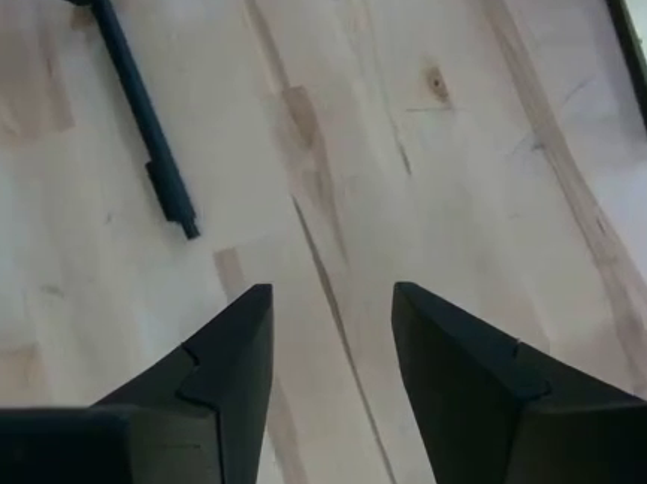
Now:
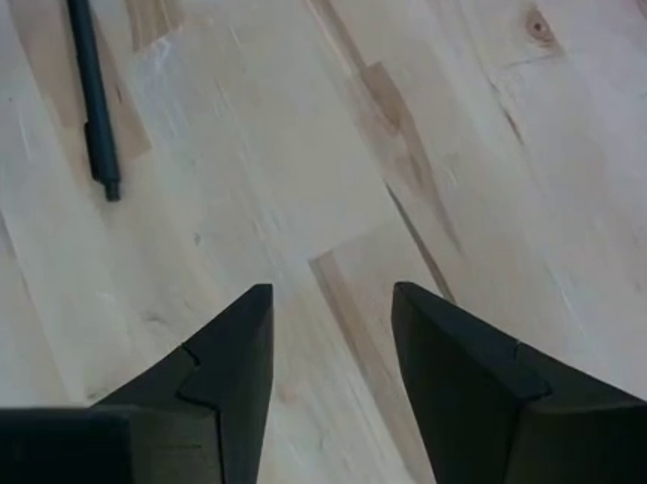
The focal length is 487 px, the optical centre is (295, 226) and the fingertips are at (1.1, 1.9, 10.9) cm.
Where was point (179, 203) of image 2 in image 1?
[95, 182]
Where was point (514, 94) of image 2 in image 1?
[410, 135]
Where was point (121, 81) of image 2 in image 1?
[54, 54]
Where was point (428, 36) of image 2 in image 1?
[347, 73]
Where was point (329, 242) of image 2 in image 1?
[234, 239]
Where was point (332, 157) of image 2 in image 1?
[247, 162]
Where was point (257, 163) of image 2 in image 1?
[178, 156]
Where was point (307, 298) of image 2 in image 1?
[206, 287]
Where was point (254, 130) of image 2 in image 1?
[179, 125]
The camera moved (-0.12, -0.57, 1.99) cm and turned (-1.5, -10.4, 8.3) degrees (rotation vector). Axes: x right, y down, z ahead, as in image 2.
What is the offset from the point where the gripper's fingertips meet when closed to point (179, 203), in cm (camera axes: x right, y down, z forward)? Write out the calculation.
Same point in image 1: (95, 182)
Lens distortion: small
With the camera's turn undone = (95, 182) rotated by (1.5, 10.4, -8.3) degrees = (187, 194)
Disparity in y = 194 - 203 = -9 px, too small to triangulate
Depth ≈ 22.1 cm
Right of the camera = (x - centre x) * depth / focal length = (179 - 295) * 22.1 / 487 = -5.3 cm
Down from the camera = (y - centre y) * depth / focal length = (203 - 226) * 22.1 / 487 = -1.0 cm
From the fingertips = (right, down, depth) - fingertips = (-5.3, -1.0, 22.1) - (1.1, 1.9, 10.9) = (-6.4, -2.9, 11.2) cm
Between the fingers? no
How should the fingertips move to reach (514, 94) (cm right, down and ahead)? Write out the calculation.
Same point in image 1: (410, 135)
Lens distortion: small, but the shift is too small to rely on once the turn is undone
Depth ≈ 19.5 cm
Right of the camera = (x - centre x) * depth / focal length = (514 - 295) * 19.5 / 487 = 8.8 cm
Down from the camera = (y - centre y) * depth / focal length = (94 - 226) * 19.5 / 487 = -5.3 cm
From the fingertips = (right, down, depth) - fingertips = (8.8, -5.3, 19.5) - (1.1, 1.9, 10.9) = (7.7, -7.2, 8.6) cm
Between the fingers? no
